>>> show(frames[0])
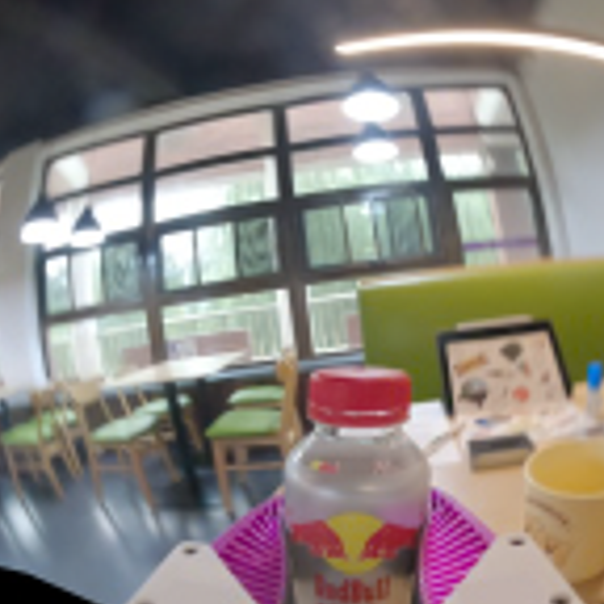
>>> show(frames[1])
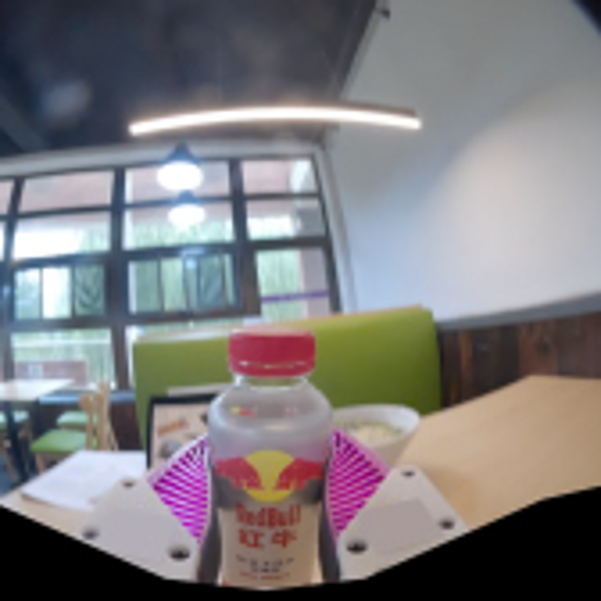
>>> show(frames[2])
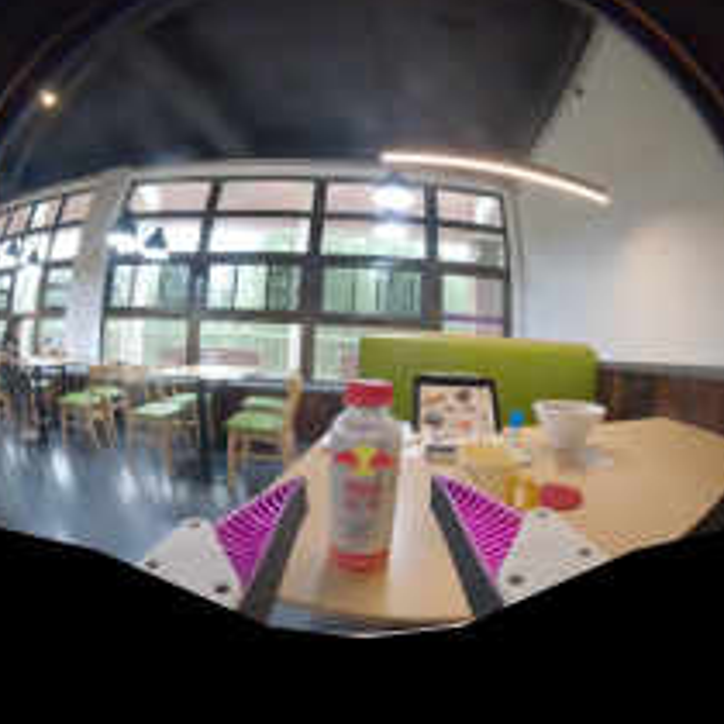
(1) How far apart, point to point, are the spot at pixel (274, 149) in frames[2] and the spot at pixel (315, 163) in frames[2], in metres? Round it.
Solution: Close to 0.6 m.
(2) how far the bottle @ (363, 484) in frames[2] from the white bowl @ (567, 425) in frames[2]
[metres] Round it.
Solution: Best guess: 0.6 m.
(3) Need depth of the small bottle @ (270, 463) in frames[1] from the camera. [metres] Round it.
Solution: The small bottle @ (270, 463) in frames[1] sits about 0.1 m away.
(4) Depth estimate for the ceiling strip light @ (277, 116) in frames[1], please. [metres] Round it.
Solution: About 1.1 m from the camera.
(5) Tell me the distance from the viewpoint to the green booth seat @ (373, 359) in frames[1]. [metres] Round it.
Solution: The depth is 1.3 m.
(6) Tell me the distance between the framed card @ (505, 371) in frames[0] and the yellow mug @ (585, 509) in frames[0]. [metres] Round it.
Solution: Best guess: 0.5 m.
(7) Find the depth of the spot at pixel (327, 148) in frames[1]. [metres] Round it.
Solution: Approximately 3.2 m.
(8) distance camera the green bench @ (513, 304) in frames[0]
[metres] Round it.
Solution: Estimated at 1.2 m.
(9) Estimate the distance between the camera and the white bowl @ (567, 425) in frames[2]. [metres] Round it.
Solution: 0.6 m.
